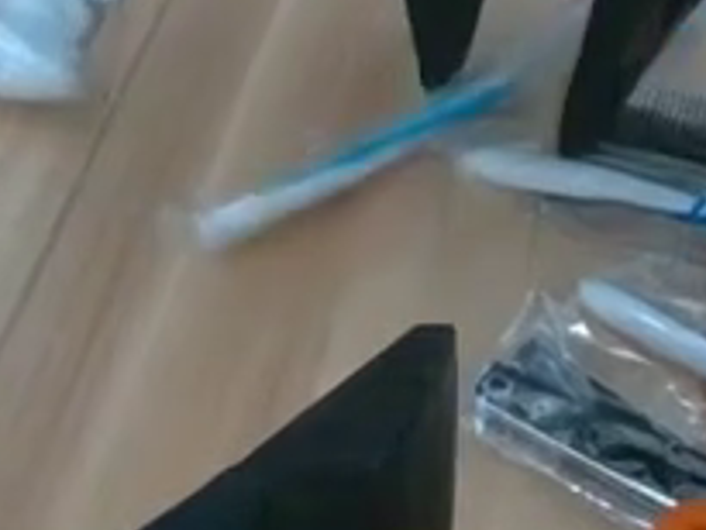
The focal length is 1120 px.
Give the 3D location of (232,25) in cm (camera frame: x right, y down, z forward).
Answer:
(-3.4, -7.1, 33.5)

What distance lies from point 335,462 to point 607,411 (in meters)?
0.186

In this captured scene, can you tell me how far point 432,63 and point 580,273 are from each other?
75 millimetres

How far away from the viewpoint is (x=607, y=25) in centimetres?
26.7

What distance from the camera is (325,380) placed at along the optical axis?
264mm

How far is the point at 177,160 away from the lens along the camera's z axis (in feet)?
1.008

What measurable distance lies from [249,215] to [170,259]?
22 millimetres

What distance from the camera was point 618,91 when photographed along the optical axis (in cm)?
27.6

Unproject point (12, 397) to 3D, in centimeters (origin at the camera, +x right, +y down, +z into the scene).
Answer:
(-7.5, 2.9, 27.2)

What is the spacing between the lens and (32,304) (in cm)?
28.6

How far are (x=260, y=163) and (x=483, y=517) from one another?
0.115 m

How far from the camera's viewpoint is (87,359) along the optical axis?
0.275 meters

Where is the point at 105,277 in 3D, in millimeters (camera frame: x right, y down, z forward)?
(-59, 2, 288)

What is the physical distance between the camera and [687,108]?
298 mm

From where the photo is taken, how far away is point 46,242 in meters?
0.296

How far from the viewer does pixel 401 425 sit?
7.9 cm

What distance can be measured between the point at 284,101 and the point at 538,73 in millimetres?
72
